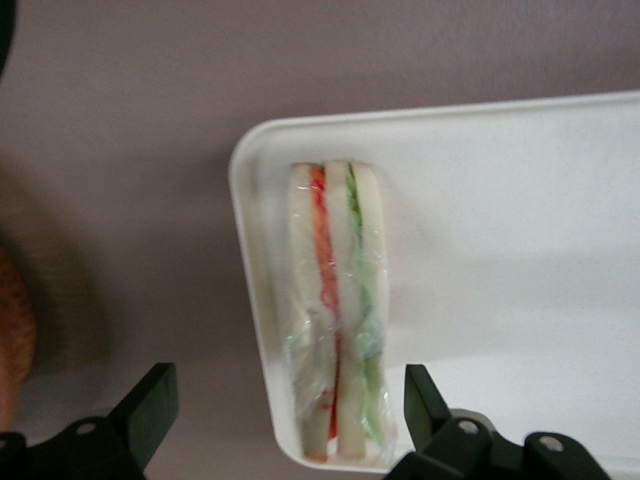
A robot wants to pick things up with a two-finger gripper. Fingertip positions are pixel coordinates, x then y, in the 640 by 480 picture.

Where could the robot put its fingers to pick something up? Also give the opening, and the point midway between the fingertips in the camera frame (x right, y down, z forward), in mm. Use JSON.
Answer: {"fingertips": [[273, 304], [407, 306]], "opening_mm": 76, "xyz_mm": [9, 34, 220]}

